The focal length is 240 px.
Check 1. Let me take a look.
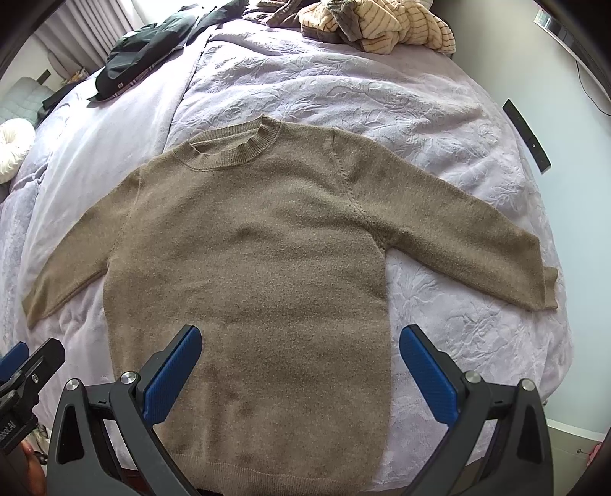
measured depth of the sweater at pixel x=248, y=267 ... 0.274m.
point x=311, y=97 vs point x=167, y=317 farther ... Point x=311, y=97.
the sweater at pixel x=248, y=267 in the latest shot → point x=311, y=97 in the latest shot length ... 0.287m.
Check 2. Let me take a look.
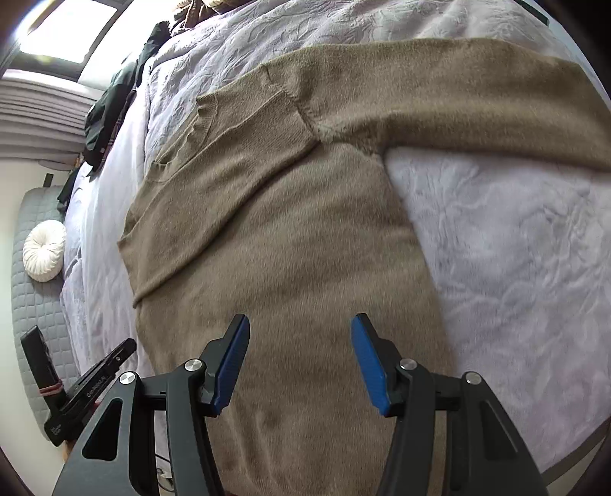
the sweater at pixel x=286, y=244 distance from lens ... 0.189m.
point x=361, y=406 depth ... 0.149m.
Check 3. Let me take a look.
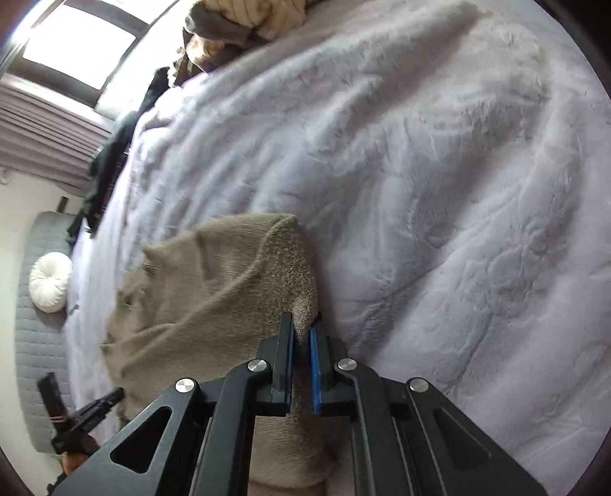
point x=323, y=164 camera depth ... 0.125m.
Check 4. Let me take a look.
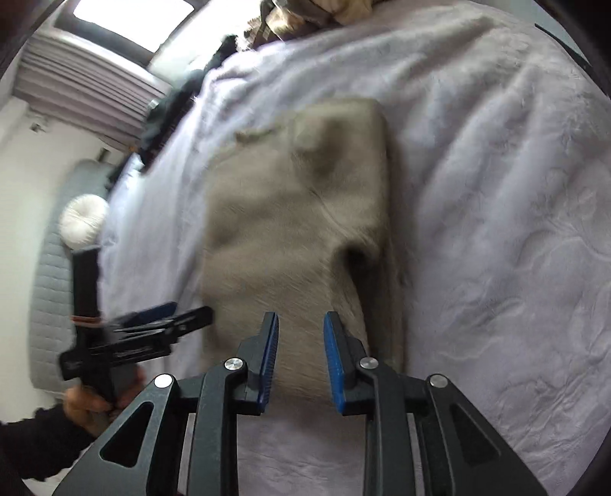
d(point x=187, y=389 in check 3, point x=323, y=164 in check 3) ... 0.126m.
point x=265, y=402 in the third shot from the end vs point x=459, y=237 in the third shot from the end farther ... Point x=265, y=402 in the third shot from the end.
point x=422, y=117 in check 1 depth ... 0.293m.
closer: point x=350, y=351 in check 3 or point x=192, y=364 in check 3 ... Point x=350, y=351 in check 3.
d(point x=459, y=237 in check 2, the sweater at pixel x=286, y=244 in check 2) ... 0.131m.
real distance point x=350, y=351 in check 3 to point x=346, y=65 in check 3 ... 0.178m.
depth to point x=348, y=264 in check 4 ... 0.158m.
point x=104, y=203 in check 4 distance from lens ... 1.043m.
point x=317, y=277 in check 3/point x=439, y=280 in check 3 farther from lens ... Point x=317, y=277 in check 3.
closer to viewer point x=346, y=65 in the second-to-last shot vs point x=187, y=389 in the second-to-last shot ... Point x=187, y=389 in the second-to-last shot.
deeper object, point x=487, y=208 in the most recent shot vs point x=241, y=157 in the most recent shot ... Point x=241, y=157 in the most recent shot.
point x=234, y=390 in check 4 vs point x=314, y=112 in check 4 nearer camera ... Point x=234, y=390 in check 4.
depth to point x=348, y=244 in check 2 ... 0.166m.
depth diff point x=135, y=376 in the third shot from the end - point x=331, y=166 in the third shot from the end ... -0.113m.
